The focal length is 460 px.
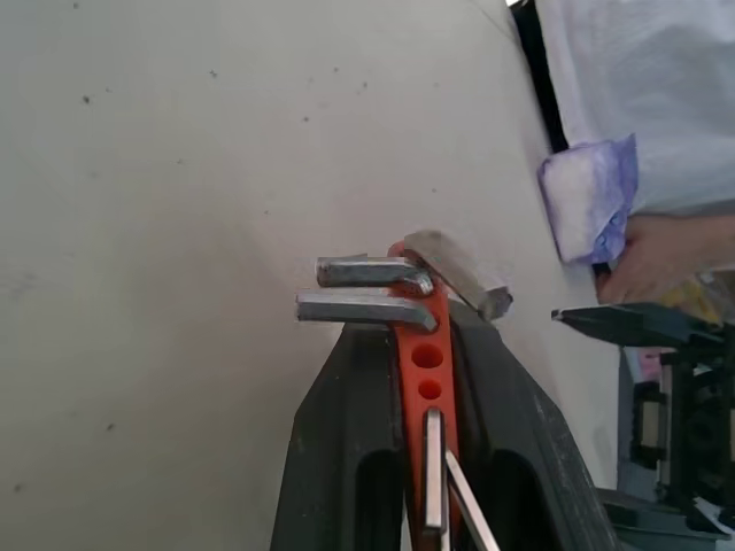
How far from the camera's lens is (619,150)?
379 millimetres

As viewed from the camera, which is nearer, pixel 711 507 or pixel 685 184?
pixel 711 507

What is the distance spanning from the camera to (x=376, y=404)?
64mm

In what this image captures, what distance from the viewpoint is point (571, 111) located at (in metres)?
0.516

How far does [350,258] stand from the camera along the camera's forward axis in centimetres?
8.2

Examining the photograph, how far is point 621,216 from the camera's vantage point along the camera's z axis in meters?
0.403

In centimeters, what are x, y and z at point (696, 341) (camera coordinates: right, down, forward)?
(14.2, 2.8, 19.1)

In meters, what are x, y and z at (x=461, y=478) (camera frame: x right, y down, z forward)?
(0.013, 0.027, 0.061)

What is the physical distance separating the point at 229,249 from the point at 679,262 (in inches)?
21.09

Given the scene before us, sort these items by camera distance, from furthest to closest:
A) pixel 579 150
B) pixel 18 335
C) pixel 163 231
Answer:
pixel 579 150, pixel 163 231, pixel 18 335

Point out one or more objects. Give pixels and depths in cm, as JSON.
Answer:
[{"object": "hex key holder", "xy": [410, 343], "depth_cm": 7.1}]

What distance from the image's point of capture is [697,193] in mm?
474

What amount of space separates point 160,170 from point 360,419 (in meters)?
0.063

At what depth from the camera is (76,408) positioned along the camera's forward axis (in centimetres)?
6.9

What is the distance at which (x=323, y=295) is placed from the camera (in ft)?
0.242

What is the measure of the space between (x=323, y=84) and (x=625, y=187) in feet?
1.082

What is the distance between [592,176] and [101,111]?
383mm

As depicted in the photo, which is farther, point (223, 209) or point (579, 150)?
point (579, 150)
